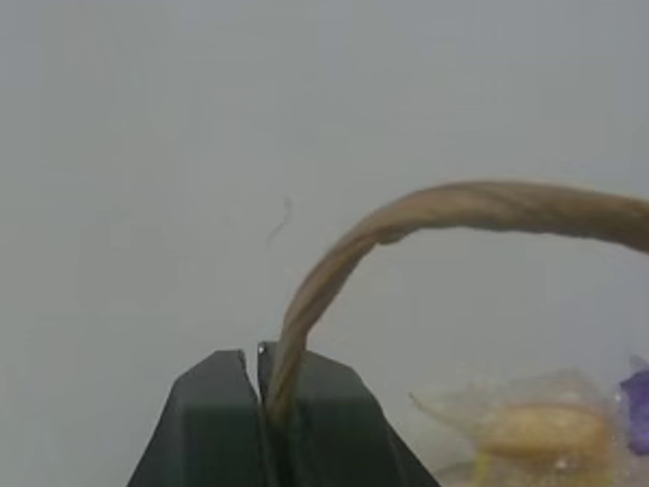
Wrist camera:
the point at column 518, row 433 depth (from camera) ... 64.4 centimetres
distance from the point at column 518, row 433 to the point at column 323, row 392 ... 59.6 centimetres
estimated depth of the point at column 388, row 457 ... 7.1 centimetres
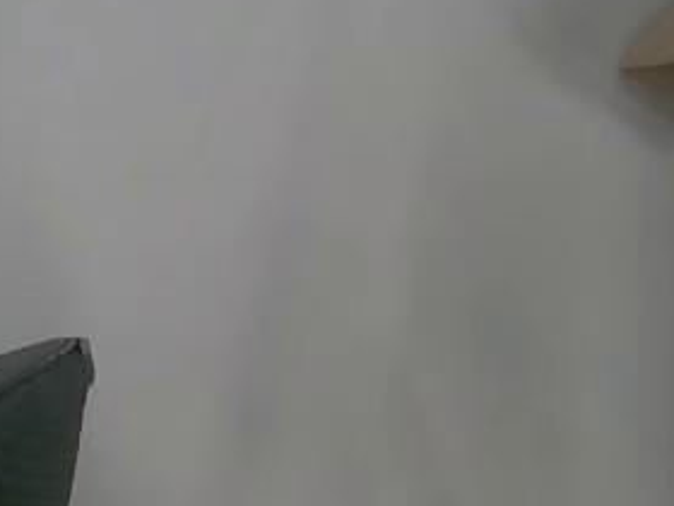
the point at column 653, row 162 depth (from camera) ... 19.5 centimetres
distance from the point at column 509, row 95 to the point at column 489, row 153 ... 1.7 centimetres
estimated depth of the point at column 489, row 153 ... 20.1 centimetres
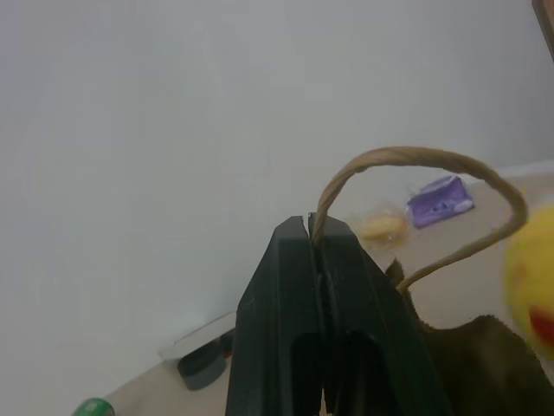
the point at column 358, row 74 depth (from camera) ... 80.2 centimetres
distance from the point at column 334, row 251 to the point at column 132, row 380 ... 66.5 centimetres
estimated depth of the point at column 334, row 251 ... 7.1 centimetres
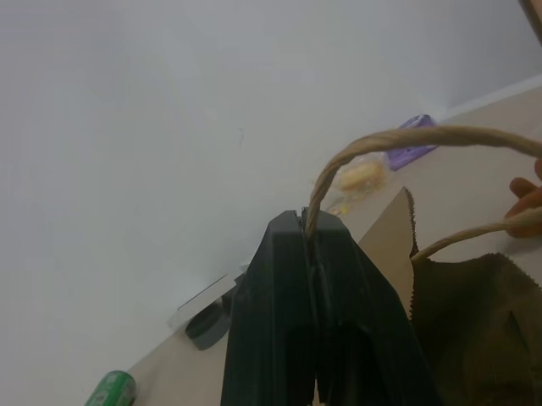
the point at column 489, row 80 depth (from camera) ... 90.4 centimetres
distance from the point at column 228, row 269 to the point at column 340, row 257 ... 63.7 centimetres
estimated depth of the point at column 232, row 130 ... 71.0 centimetres
